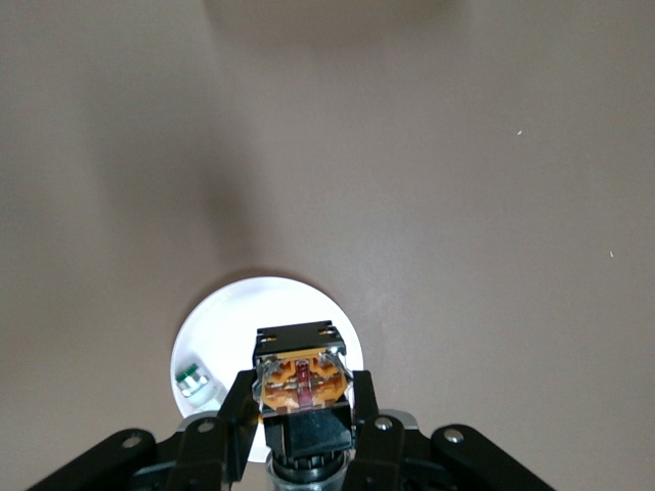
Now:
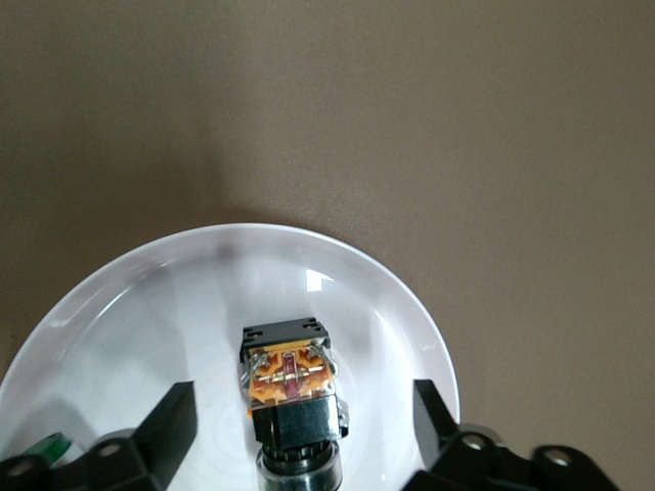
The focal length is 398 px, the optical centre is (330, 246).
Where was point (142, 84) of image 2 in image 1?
[218, 224]
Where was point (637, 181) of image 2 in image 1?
[459, 238]
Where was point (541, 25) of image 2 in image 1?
[394, 171]
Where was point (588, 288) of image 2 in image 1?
[438, 295]
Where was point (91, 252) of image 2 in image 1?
[203, 292]
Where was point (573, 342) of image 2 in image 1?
[432, 322]
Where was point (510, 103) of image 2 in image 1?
[381, 210]
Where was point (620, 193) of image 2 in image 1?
[450, 245]
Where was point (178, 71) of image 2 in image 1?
[231, 217]
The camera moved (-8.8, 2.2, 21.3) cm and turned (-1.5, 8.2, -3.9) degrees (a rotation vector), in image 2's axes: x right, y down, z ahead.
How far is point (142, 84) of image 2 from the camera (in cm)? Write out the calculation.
Same point in image 1: (218, 224)
Lens distortion: small
Without the rotation = (218, 224) rotated by (1.5, -8.2, 3.9) degrees = (155, 202)
Parallax in y = 202 - 84 = 118 px
Pixels from centre = 202 - 246 = -44 px
Depth = (focal length × move down - pixels from centre × move ahead) / parallax = (398 × 2.2 - (-44) × 21.3) / 118 = (875.6 - (-937.2)) / 118 = 1812.8 / 118 = 15.4 cm
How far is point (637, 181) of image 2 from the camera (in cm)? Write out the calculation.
Same point in image 1: (459, 238)
Lens distortion: small
Without the rotation = (459, 238) rotated by (1.5, -8.2, 3.9) degrees = (399, 235)
Parallax in x = 399 - 637 = -238 px
Pixels from centre = 399 - 330 = 69 px
Depth = (focal length × move right - pixels from centre × move ahead) / parallax = (398 × (-8.8) - 69 × 21.3) / (-238) = (-3502.4 - 1469.7) / (-238) = -4972.1 / (-238) = 20.9 cm
